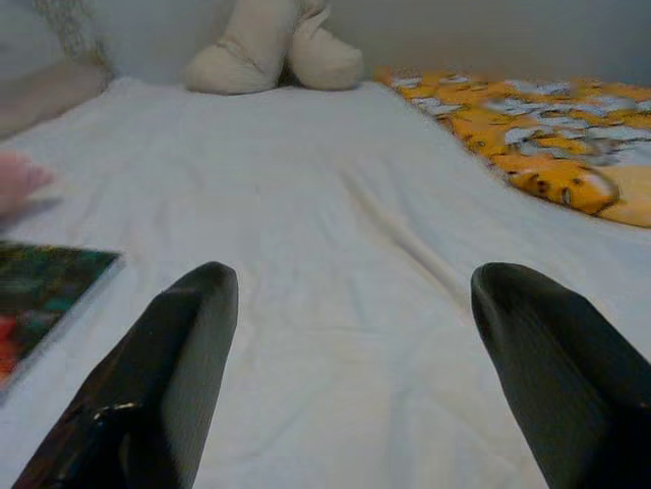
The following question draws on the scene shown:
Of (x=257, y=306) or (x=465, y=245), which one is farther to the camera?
(x=465, y=245)

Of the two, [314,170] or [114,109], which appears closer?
[314,170]

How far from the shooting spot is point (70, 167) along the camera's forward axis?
23.32 inches

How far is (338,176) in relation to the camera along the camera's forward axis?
0.588 metres

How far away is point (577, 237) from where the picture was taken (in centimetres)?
44.7

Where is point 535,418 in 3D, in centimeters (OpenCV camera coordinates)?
(3.8, 3.2, 7.5)

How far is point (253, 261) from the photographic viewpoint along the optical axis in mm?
396

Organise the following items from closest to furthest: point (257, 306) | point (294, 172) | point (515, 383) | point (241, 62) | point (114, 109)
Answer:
point (515, 383)
point (257, 306)
point (294, 172)
point (114, 109)
point (241, 62)

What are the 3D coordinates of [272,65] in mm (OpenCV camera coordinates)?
(-143, -469, 1110)

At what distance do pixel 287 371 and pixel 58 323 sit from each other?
173 mm

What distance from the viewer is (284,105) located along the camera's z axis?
938 mm

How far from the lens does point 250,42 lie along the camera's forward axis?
1068 millimetres

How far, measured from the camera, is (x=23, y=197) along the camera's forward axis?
1.456ft

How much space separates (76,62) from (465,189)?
1048 millimetres

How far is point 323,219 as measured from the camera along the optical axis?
0.475 meters

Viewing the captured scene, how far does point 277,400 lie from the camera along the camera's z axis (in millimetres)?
261

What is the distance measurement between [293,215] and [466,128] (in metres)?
0.466

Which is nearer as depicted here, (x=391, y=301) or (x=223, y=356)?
(x=223, y=356)

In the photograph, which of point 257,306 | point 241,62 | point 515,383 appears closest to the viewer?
point 515,383

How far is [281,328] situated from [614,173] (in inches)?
19.21

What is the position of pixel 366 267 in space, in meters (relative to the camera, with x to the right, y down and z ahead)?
(0.039, 0.025, 0.393)

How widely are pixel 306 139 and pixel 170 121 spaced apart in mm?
296

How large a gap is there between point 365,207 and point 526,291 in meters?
0.428
